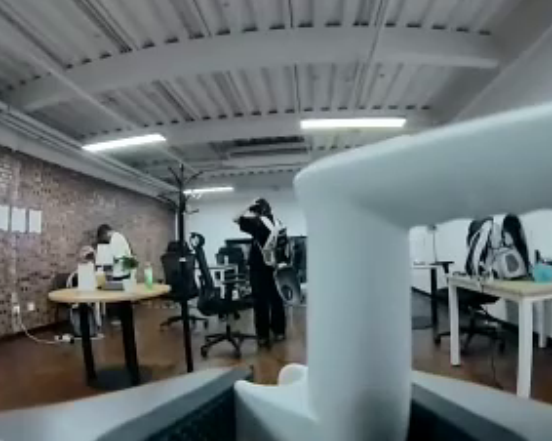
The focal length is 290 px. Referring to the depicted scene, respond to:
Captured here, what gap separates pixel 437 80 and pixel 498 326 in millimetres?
3038

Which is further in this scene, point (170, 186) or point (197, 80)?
point (170, 186)

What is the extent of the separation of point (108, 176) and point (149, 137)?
2.14 m

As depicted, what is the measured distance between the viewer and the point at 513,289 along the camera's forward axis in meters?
1.22

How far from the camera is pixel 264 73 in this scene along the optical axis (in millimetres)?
3231

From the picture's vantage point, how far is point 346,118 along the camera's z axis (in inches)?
122.72

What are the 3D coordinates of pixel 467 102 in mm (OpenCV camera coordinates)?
(2230, -1428, 2924)

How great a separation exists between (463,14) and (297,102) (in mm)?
2346

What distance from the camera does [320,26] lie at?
2407 mm

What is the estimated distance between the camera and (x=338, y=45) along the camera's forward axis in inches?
93.78

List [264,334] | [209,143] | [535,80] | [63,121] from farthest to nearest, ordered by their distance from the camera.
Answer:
[209,143]
[63,121]
[264,334]
[535,80]

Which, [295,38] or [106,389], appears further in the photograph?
[295,38]

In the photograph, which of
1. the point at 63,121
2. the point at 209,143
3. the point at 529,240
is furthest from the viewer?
the point at 209,143

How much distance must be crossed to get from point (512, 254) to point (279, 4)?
259.2cm

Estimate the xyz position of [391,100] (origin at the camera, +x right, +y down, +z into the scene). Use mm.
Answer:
(1585, -1707, 3778)

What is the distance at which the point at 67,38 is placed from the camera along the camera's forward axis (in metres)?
2.32

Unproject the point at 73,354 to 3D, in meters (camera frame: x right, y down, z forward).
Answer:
(-2.246, 1.429, 2.797)

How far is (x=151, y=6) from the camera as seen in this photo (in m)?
2.12

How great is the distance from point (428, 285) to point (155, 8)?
5381 mm

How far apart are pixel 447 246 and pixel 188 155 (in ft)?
14.93

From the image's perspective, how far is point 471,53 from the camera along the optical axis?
220.4cm

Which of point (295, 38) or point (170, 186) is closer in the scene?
point (295, 38)

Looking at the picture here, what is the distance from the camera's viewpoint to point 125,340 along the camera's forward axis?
2287 millimetres
